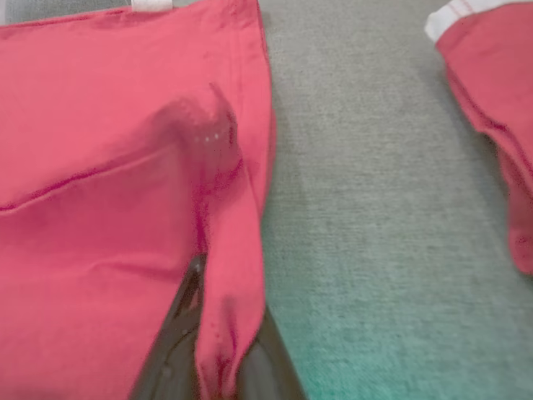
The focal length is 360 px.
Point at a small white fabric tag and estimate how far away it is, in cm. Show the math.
Location: (154, 6)
Edge pixels: (131, 3), (171, 2)
Size in pixels = √((171 - 131)² + (3 - 2)²) = 40 px
Physical size ≈ 2.7 cm
Depth = focal length · physical size / size in pixels = 360 · 2.7 / 40 = 24.3 cm
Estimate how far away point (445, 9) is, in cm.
14.7
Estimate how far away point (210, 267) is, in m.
0.091
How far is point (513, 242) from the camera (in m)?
0.113
